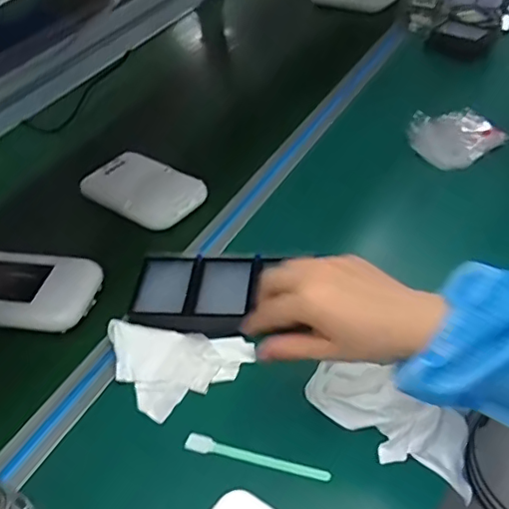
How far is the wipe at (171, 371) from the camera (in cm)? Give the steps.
Endpoints: (107, 338), (255, 360)
Actual size: about 14.0 cm
Size in the image = sqrt((255 - 107)^2 + (360 - 338)^2) = 150 px
Focal length: about 570 px
Depth = focal length * actual size / size in the image = 570 * 14.0 / 150 = 53.2 cm
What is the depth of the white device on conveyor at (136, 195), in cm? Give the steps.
Endpoints: (96, 169), (191, 212)
Actual size: about 13.1 cm
Size in the image = sqrt((191 - 96)^2 + (212 - 169)^2) = 104 px
Depth = focal length * actual size / size in the image = 570 * 13.1 / 104 = 71.8 cm
